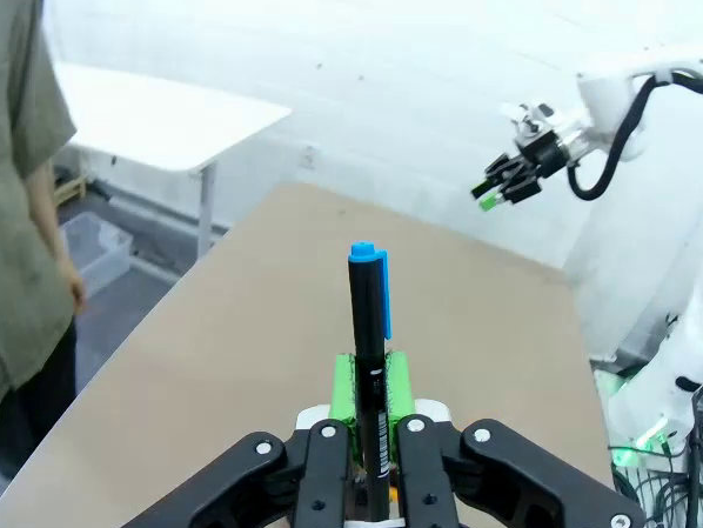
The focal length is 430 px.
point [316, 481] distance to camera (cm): 8.5
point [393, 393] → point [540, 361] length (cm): 50.9
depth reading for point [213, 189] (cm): 109.9
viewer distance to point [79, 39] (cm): 171.2
